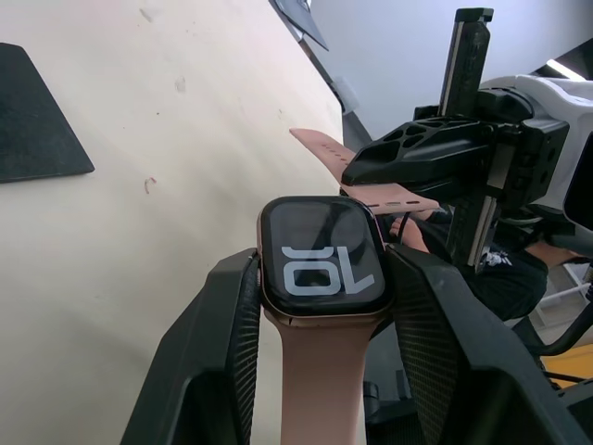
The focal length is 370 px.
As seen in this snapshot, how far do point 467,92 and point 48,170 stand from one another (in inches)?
6.67

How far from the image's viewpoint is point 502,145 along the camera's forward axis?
0.455ft

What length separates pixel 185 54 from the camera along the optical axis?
0.902 ft

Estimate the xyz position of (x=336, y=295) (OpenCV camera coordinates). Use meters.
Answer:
(0.011, 0.018, 0.090)

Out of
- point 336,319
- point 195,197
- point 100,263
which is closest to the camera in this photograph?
point 336,319

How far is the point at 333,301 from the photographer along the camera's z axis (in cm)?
8.9

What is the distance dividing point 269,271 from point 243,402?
0.109ft

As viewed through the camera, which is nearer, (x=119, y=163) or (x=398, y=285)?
(x=398, y=285)

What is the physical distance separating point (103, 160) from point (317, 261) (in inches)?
4.79

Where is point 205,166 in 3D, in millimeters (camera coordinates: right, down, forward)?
(-55, -36, 229)

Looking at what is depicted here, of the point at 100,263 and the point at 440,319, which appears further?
the point at 100,263

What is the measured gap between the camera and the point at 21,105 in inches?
5.47

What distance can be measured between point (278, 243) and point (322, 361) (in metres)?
0.033

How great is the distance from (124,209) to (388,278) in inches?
4.84

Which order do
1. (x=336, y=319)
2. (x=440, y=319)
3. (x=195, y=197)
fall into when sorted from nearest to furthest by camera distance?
1. (x=440, y=319)
2. (x=336, y=319)
3. (x=195, y=197)

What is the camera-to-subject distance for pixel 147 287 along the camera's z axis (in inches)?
5.98

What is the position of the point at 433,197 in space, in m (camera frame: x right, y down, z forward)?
(0.055, -0.010, 0.141)

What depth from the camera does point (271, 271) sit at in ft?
0.305

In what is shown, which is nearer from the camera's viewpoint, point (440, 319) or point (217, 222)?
point (440, 319)

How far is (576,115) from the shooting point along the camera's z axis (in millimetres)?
143

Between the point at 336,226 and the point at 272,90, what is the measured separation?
1.105 feet

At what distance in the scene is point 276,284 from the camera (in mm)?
91

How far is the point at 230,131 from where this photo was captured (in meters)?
0.277
